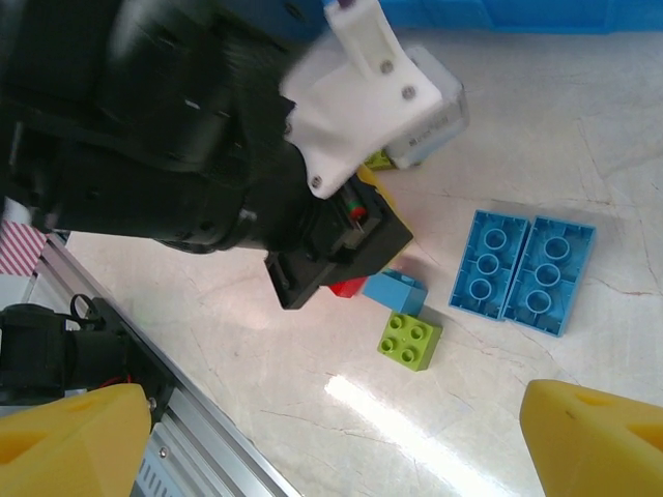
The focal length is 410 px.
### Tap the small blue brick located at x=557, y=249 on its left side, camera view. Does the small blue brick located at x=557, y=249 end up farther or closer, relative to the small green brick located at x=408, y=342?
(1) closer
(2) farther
2

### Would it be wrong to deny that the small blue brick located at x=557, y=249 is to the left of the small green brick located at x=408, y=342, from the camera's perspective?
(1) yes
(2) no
2

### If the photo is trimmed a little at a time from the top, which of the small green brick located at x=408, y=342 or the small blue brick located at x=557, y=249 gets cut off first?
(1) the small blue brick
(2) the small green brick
1

